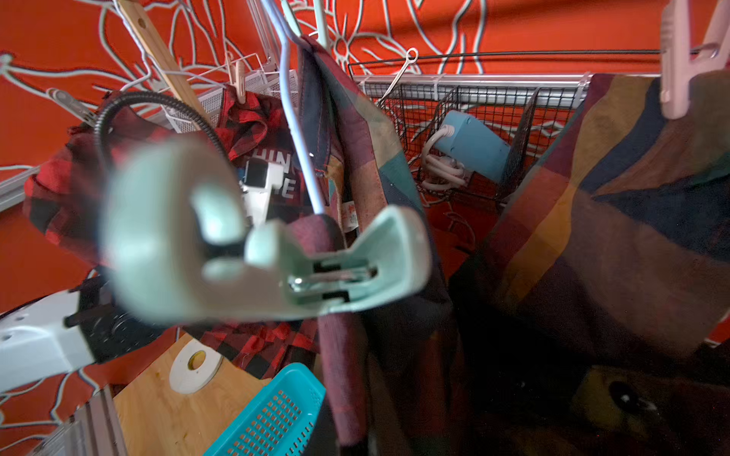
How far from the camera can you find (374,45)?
0.492m

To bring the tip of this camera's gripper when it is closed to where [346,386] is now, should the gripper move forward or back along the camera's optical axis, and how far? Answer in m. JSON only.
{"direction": "back", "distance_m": 0.026}

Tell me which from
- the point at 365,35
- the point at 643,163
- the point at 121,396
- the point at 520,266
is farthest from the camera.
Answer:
the point at 121,396

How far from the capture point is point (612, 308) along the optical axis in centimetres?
15.1

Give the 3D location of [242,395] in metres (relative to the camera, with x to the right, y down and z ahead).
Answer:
(-0.236, 0.332, 0.527)

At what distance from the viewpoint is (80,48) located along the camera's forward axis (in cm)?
43.5

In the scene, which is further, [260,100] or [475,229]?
[475,229]

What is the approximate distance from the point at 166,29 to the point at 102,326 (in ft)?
1.766

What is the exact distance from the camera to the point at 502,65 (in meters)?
0.380

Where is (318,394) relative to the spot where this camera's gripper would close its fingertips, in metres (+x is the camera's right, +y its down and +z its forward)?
(-0.064, 0.212, 0.322)

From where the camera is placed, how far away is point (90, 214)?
322mm

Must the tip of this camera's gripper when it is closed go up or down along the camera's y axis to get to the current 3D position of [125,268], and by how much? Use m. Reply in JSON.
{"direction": "up", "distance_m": 0.042}

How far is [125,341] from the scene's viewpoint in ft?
0.874

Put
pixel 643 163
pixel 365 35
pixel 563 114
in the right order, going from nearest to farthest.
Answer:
pixel 643 163
pixel 563 114
pixel 365 35

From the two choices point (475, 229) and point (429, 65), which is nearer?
point (429, 65)

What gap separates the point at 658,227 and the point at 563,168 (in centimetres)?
9.2

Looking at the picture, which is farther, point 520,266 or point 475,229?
point 475,229

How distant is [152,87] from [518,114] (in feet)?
2.226

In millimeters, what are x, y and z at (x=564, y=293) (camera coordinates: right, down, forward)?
(151, 48, 186)

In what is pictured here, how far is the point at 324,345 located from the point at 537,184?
258mm

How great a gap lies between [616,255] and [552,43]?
306 mm

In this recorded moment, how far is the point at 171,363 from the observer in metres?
0.613

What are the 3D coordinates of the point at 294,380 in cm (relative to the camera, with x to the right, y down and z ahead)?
(-10.8, 25.5, 44.0)

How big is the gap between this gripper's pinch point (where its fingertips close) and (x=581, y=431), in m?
0.151

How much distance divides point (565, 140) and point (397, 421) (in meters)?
0.271

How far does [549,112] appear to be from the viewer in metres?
0.368

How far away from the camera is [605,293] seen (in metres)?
0.156
